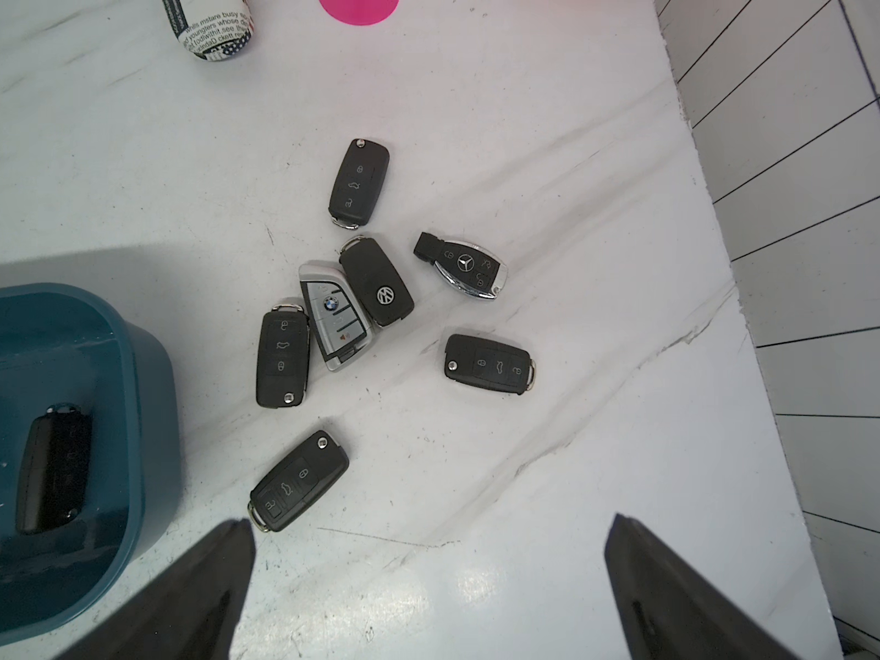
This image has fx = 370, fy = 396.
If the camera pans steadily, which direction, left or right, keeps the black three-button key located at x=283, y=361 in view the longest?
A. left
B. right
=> A.
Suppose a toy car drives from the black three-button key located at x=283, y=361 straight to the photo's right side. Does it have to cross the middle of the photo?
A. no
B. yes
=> B.
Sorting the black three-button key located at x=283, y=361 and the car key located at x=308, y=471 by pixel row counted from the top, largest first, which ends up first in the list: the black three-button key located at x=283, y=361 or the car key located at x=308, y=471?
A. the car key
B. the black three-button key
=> A.
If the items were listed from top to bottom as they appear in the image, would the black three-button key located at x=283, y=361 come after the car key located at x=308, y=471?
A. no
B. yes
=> A.
